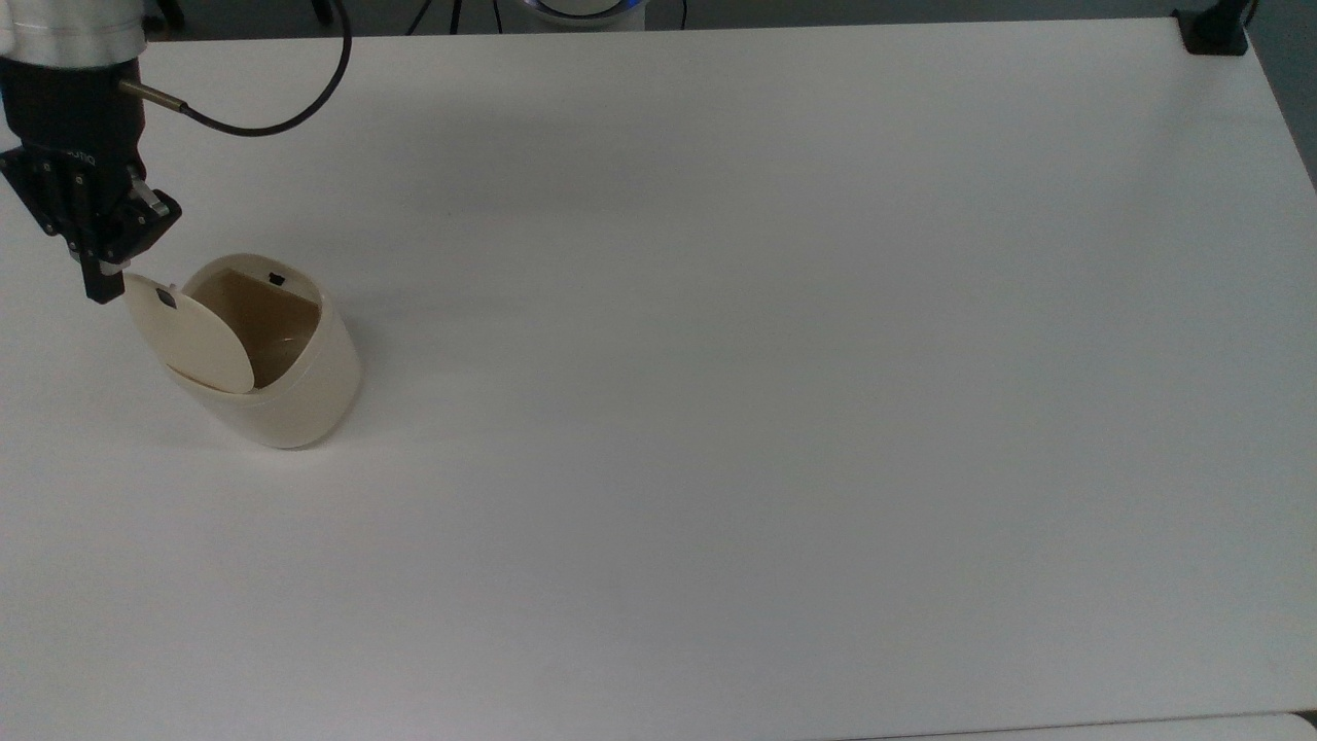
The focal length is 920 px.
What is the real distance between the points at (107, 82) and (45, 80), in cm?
3.1
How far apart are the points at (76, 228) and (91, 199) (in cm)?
3.9
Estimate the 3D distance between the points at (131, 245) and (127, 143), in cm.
6.8
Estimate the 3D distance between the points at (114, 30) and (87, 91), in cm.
4.0
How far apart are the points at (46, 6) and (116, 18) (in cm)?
3.4
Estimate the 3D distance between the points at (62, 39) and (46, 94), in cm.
3.9
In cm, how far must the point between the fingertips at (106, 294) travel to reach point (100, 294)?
1.5
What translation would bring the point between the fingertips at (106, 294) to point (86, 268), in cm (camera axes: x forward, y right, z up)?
-2.5, 0.1, 1.6
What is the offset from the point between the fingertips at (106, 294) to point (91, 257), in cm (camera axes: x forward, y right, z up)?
-3.3, 0.9, 2.2
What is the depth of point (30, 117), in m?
0.536
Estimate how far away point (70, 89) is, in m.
0.529
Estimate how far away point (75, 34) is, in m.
0.508
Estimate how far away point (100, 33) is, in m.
0.516
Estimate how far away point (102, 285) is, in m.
0.637
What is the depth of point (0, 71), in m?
0.526
